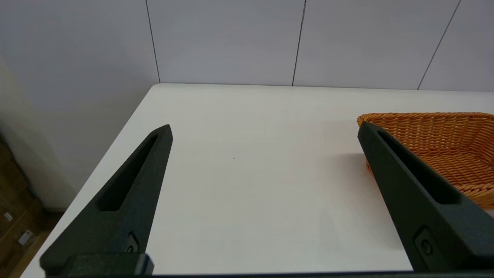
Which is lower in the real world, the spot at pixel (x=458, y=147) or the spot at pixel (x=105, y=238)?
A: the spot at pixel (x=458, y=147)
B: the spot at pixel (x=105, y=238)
A
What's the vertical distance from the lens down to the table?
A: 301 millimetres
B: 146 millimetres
A
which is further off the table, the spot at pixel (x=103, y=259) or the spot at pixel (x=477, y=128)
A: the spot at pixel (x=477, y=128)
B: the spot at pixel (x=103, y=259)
B
